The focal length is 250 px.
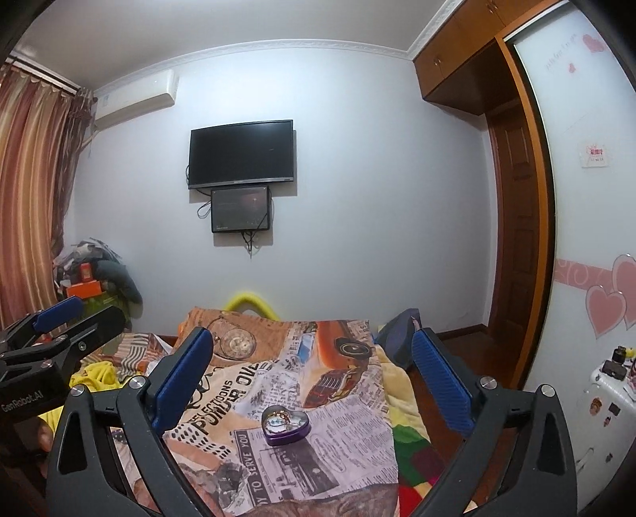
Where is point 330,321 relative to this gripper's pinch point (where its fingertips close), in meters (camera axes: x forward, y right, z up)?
(0.904, 0.088, -0.216)

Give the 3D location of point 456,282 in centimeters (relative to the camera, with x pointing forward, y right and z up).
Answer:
(177.2, 120.9, -15.8)

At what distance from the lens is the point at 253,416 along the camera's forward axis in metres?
0.467

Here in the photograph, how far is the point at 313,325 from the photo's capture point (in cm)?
106.0

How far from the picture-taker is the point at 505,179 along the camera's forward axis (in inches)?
57.24

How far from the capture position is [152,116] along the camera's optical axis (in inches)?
55.19

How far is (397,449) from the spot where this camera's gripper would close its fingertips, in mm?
414

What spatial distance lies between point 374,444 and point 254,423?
0.260 meters

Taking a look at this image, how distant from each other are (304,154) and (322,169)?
167 mm

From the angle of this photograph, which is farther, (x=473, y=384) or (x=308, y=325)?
(x=308, y=325)

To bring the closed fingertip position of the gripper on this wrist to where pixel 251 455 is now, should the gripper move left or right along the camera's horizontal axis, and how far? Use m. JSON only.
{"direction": "left", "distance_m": 0.111}

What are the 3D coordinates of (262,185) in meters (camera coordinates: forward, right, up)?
(1.503, -0.303, 0.493)

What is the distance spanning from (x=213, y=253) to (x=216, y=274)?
148mm

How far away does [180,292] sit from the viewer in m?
1.623

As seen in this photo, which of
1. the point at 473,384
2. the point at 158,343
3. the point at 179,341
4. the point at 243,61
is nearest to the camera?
the point at 473,384

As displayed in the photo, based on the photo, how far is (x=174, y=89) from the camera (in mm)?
1337

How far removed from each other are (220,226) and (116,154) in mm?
1223

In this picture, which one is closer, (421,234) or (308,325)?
(308,325)

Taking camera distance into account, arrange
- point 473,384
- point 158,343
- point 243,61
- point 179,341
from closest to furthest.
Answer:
point 473,384, point 179,341, point 158,343, point 243,61

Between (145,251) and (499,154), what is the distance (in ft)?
9.689

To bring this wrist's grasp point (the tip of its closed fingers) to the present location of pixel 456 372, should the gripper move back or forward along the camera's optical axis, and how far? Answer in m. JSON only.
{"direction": "back", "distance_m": 0.054}

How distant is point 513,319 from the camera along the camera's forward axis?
1.426 metres

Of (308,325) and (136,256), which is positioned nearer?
(308,325)

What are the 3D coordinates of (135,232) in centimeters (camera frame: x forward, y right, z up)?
(152.5, -133.7, 23.1)

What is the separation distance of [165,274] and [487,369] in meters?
2.475

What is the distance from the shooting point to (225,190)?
1475 mm

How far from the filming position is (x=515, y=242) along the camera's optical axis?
1423 mm
